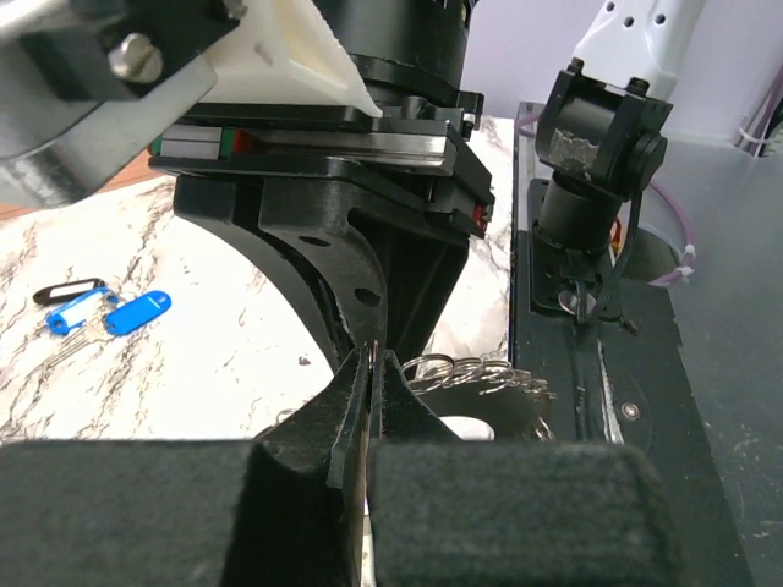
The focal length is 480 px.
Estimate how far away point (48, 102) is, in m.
0.057
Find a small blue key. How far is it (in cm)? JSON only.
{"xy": [148, 306], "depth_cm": 35.2}
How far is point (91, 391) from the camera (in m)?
0.304
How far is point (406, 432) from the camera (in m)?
0.083
